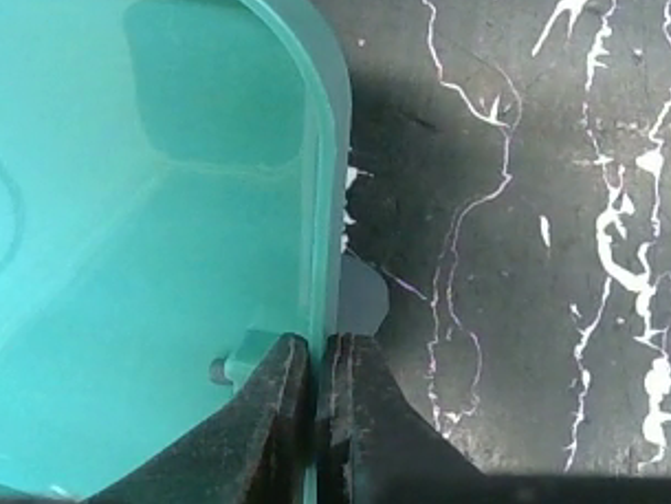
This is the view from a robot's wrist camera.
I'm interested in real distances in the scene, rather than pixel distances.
Point <485, 60> and point <427, 458> are 210 millimeters apart.
The real-world distance between point <357, 450> and point <515, 364> is approximately 205 millimeters.
Point <256, 304> and point <304, 346> sit about 18 millimeters from each other.
Measured from the camera, the farther of point <304, 346> and point <515, 364> is point <515, 364>.
In this image, the depth of point <256, 304> is roughly 152 millimeters.
Point <427, 458> appears at a camera distance of 89 millimeters.
